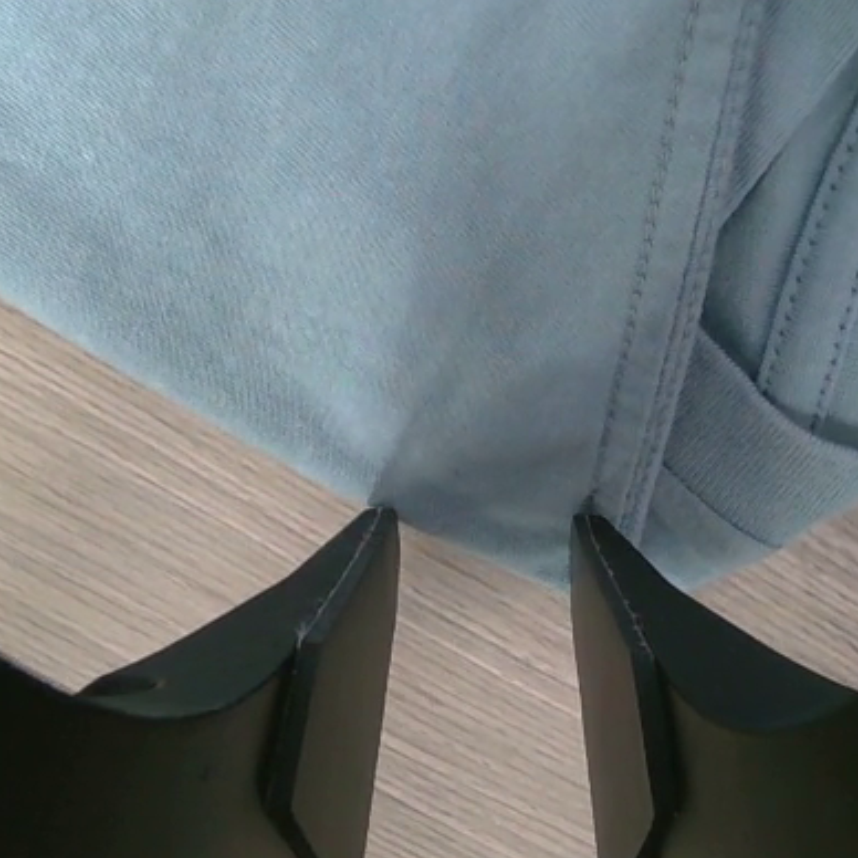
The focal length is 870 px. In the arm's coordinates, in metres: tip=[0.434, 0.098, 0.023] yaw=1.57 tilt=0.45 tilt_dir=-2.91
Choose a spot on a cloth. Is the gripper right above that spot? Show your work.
Cloth: pixel (525, 211)
Spot straight below the gripper: (484, 512)
Offset right in the image ≈ 0.006 m
Offset up in the image ≈ 0.054 m
Image right, in the arm's axes = (cos(yaw), sin(yaw)) = (cos(1.57), sin(1.57)) = (0.001, 1.000)
Image up, in the arm's axes = (-sin(yaw), cos(yaw)) = (-1.000, 0.001)
Move = offset right * image right + offset up * image up = 0.006 * (0.001, 1.000) + 0.054 * (-1.000, 0.001) = (-0.054, 0.006) m
New position = tip + move = (0.434, 0.098) + (-0.054, 0.006) = (0.380, 0.104) m
Length of the move = sqrt((-0.054)^2 + 0.006^2) = 0.054 m
Lined up (within 0.02 m)? 0.054 >= 0.02, so no
